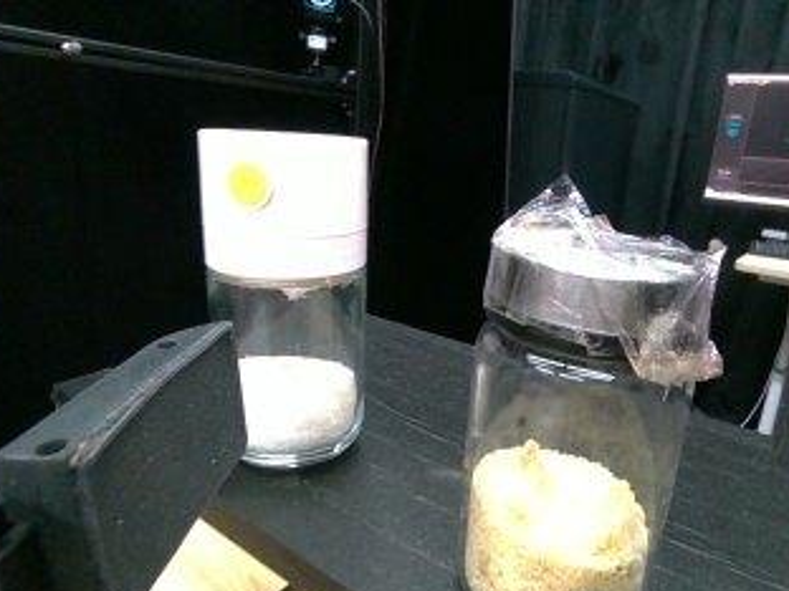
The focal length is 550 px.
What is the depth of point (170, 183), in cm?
111.9
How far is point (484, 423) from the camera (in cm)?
14.5
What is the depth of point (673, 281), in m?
0.12
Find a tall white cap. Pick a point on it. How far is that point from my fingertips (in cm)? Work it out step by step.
Where the fingertips would meet: pixel (500, 334), depth ~ 11.2 cm
Tall white cap: pixel (284, 180), depth ~ 17.7 cm
Forward = object depth - fingertip depth = 17.7 - 11.2 = 6.5 cm
Right of the fingertips ~ -6.4 cm
Down from the fingertips ~ -4.6 cm
Straight-line distance = sqrt(forward**2 + right**2 + down**2) = sqrt(6.5**2 + (-6.4)**2 + (-4.6)**2) = 10.2 cm
